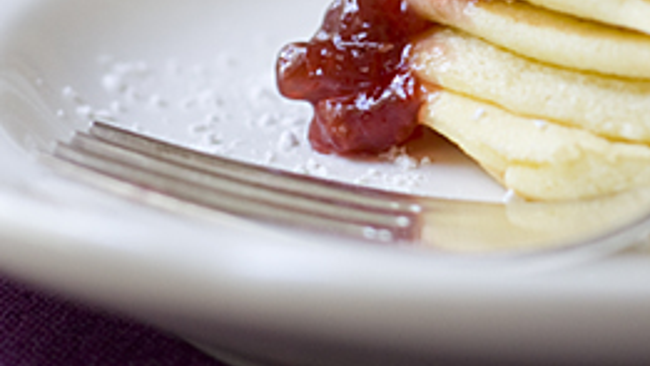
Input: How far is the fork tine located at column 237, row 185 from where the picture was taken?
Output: roughly 34.7 centimetres
